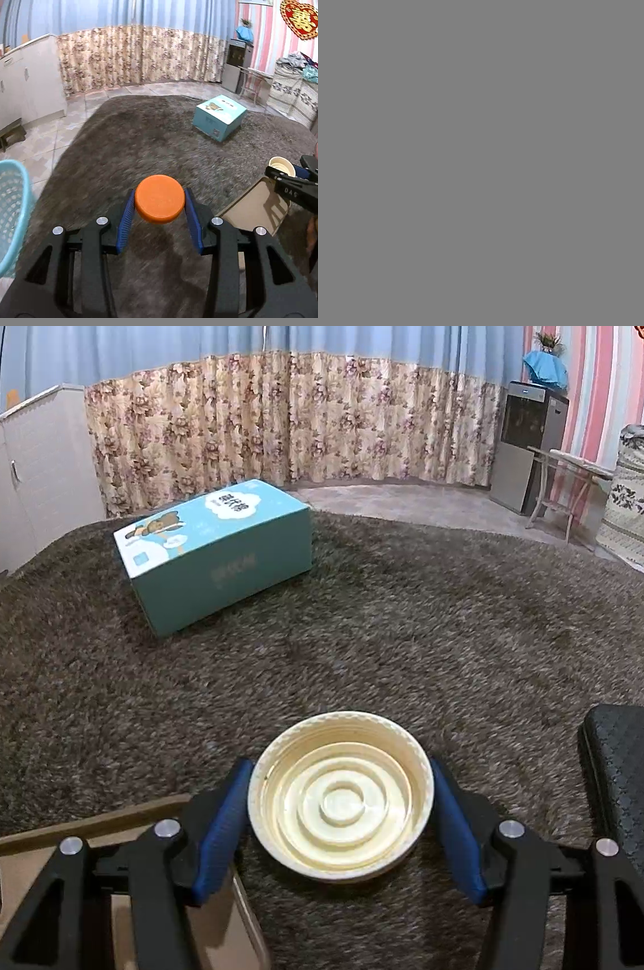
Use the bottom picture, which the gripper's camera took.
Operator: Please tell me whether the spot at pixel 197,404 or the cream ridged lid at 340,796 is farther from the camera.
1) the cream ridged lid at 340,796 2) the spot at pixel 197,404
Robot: 2)
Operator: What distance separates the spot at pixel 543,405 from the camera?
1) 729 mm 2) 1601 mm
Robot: 2)
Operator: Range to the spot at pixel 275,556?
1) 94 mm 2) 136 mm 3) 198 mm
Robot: 3)
